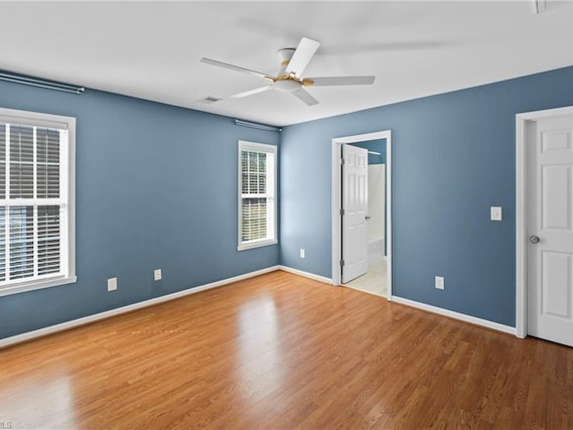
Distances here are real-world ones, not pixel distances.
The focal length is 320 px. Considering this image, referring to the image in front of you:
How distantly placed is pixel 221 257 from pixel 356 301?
201cm

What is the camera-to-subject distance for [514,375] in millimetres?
2409

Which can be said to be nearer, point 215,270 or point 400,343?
point 400,343

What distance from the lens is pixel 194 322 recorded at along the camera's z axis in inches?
134

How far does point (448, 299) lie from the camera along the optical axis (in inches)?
139

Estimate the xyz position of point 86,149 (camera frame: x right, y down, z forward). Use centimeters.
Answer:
(-208, -68, 334)

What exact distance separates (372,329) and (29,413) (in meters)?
2.75

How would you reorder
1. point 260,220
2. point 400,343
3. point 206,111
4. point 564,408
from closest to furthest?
point 564,408 < point 400,343 < point 206,111 < point 260,220

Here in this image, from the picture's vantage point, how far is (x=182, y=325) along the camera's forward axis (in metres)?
3.35

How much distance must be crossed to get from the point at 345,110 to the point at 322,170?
93cm

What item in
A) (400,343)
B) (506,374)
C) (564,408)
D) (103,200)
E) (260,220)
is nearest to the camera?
(564,408)

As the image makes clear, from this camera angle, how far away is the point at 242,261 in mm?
4945

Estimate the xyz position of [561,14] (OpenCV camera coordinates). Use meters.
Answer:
(1.69, -1.23, 1.95)

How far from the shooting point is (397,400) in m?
2.14

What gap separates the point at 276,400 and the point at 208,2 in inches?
99.0

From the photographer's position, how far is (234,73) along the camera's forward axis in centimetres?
292

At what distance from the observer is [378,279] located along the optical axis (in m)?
4.91

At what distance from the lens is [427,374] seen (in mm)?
2436

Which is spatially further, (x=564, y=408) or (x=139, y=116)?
(x=139, y=116)

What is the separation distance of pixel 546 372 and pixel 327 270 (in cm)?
276

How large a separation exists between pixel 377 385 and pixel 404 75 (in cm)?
265

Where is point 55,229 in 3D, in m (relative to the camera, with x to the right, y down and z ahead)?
(-2.30, 0.14, 3.22)

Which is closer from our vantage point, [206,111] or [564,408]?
[564,408]
